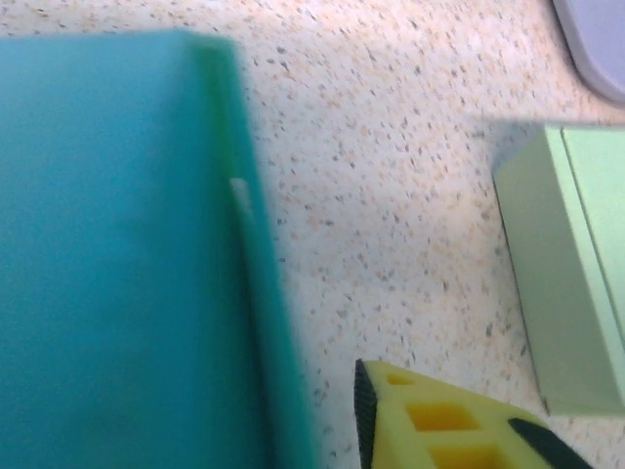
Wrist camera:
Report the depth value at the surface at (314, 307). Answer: Around 0.154m.
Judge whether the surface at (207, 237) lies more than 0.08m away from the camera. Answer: Yes.
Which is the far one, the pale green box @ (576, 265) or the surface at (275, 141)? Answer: The surface at (275, 141).
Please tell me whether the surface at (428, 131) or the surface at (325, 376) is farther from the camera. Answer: The surface at (428, 131).
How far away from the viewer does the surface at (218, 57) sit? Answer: Around 0.188m.
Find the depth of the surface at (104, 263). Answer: Around 0.146m.
